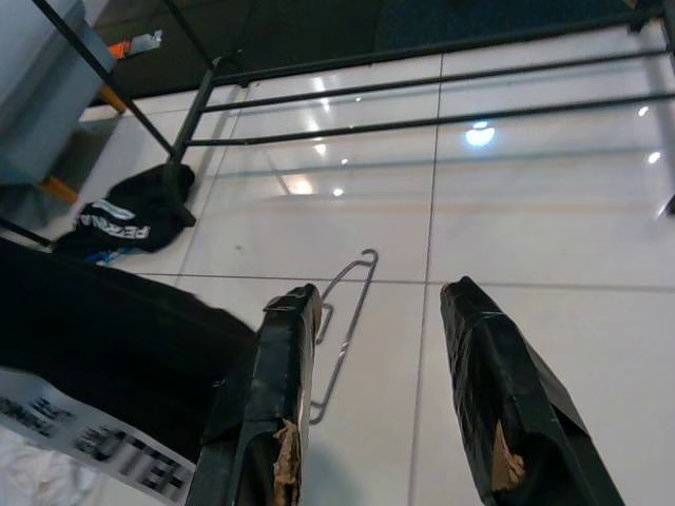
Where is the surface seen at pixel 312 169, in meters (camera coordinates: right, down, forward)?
(-0.061, -0.191, 1.014)

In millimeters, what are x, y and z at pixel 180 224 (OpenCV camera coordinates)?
(-380, -62, 1029)

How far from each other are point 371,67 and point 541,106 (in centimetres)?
46.0

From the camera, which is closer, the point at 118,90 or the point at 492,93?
the point at 118,90

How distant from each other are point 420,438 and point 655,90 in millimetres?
816

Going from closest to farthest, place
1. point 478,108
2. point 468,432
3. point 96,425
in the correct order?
1. point 468,432
2. point 96,425
3. point 478,108

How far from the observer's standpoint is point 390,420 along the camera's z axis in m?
0.691

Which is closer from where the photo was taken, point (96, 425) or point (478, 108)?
point (96, 425)

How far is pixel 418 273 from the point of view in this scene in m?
0.799

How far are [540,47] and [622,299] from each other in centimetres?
63.9

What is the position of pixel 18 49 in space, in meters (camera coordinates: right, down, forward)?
(-0.737, -0.463, 0.986)

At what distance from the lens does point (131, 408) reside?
27.9 centimetres

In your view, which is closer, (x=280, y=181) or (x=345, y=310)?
(x=345, y=310)

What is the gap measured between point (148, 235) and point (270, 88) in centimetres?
54.0

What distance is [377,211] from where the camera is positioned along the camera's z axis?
896 mm

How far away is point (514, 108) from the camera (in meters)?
0.936

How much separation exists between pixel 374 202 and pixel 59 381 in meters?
0.724

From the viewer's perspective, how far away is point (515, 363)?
69 mm

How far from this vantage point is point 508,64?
3.289 feet

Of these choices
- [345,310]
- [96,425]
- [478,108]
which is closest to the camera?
[96,425]

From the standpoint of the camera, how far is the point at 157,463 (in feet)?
0.986

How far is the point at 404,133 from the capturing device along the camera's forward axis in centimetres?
99.2

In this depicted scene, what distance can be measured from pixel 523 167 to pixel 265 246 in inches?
22.05
